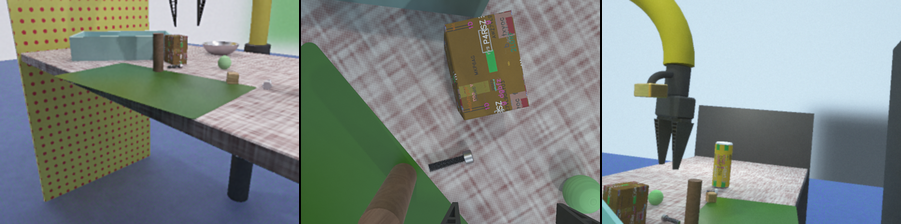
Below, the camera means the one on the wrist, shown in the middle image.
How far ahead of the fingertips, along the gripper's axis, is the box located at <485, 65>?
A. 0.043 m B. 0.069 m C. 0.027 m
C.
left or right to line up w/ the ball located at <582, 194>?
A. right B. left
A.
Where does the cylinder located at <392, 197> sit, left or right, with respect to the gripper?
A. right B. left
B.
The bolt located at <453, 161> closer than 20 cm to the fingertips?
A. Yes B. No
A.
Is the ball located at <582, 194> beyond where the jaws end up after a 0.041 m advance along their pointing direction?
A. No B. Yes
B.
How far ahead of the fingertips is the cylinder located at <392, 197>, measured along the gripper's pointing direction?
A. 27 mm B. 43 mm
A.
